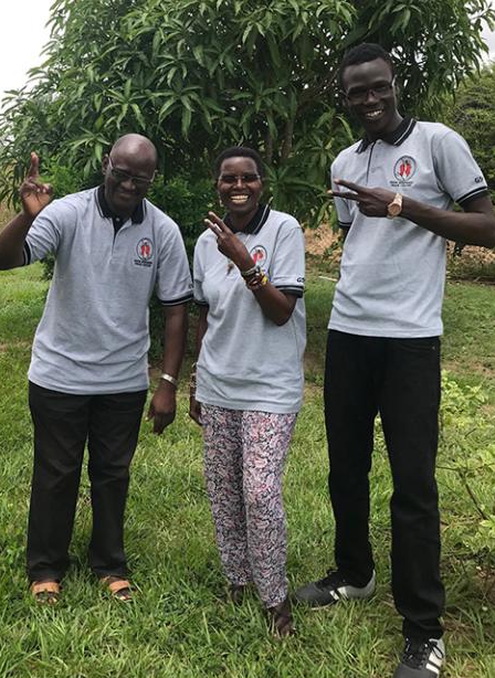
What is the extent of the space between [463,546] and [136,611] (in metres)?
1.50

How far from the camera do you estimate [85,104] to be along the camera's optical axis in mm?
5398

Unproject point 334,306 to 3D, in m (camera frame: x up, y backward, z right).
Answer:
(0.11, -2.38, 0.30)

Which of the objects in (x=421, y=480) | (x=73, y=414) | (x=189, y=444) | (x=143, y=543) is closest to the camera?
(x=421, y=480)

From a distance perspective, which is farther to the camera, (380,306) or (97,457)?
(97,457)

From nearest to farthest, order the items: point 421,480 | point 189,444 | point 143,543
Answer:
point 421,480 → point 143,543 → point 189,444

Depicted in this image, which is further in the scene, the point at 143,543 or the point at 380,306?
the point at 143,543

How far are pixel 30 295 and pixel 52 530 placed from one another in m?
6.93

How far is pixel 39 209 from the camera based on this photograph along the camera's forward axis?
7.26ft

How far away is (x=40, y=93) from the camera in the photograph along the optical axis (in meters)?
6.58

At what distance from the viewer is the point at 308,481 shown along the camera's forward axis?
378 centimetres

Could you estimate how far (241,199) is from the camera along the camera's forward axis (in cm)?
234

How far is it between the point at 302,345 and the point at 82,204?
954 millimetres

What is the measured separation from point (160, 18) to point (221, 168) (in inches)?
138

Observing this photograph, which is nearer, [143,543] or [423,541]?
[423,541]

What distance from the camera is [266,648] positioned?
91.2 inches

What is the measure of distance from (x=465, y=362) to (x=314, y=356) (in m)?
1.64

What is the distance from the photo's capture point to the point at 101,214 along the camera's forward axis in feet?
8.22

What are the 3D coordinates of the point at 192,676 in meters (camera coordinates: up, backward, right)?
(-1.07, -2.16, -0.17)

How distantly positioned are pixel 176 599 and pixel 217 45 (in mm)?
4081

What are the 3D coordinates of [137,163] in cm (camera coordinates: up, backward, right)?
(62, -243, -39)

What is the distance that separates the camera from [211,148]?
19.8ft

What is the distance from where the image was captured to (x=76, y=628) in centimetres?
237
